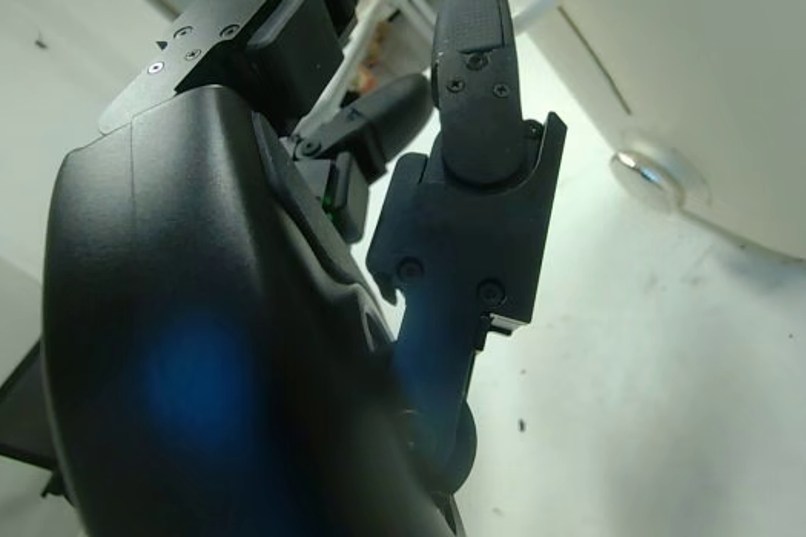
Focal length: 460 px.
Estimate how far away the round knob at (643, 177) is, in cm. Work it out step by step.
Physical size: about 2.4 cm
Endpoints: (614, 154), (678, 206)
Size in pixels = sqrt((678 - 614)^2 + (206 - 154)^2) = 82 px
Depth = focal length * physical size / size in pixels = 460 * 2.4 / 82 = 13.5 cm
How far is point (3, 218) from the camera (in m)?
1.334
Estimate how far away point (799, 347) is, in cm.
10.6
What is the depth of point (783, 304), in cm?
11.5
